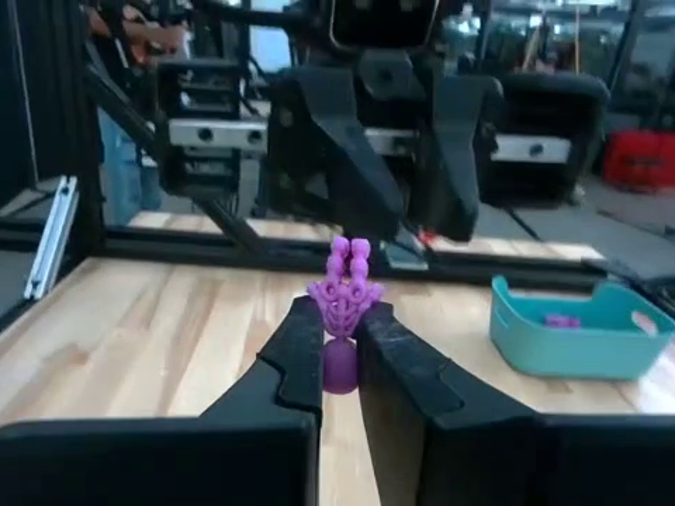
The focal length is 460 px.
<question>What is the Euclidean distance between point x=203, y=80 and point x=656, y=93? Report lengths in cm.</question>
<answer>Approximately 572.1cm.</answer>
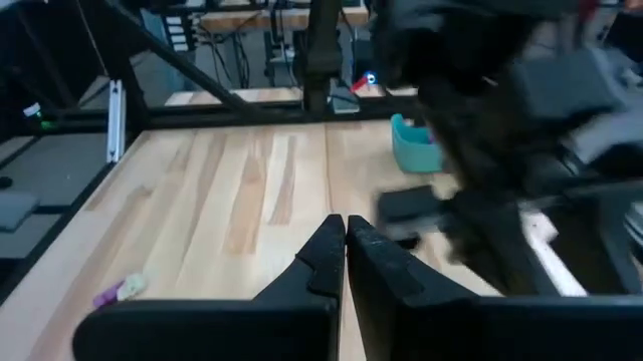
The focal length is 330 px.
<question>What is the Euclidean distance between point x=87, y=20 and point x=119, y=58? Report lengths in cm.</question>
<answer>Approximately 7.0cm.</answer>
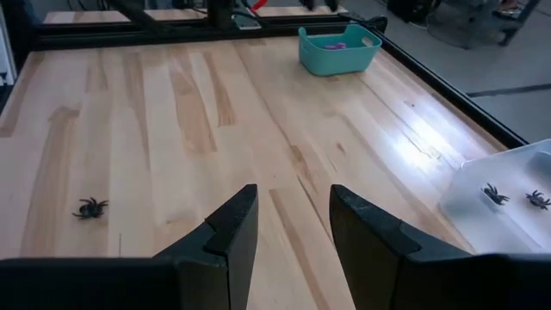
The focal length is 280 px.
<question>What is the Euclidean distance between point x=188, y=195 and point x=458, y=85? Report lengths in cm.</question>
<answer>Approximately 274.9cm.</answer>
